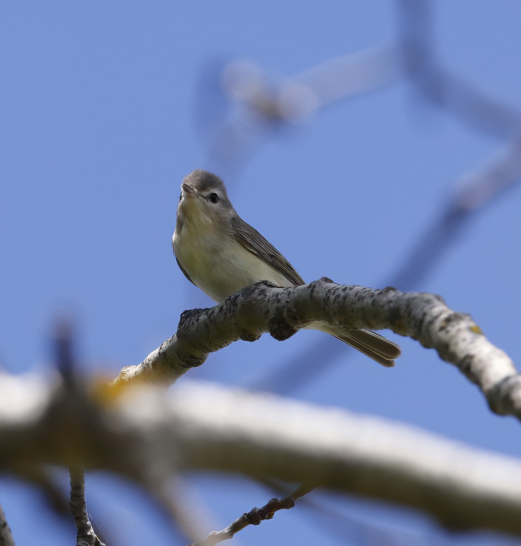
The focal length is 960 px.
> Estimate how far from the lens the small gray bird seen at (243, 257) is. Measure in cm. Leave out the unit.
37.1
